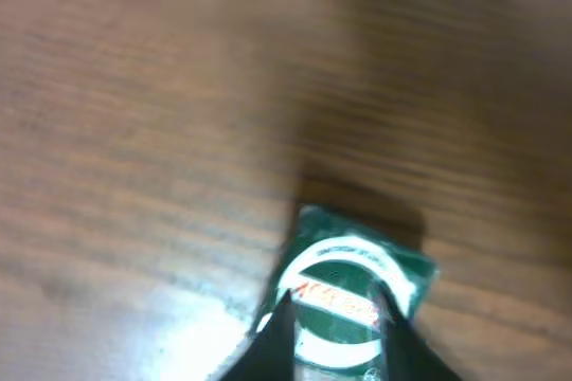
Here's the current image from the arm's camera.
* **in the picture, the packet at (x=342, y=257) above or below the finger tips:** above
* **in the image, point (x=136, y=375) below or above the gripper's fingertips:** below
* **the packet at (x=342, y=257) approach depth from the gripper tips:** 4.2 cm
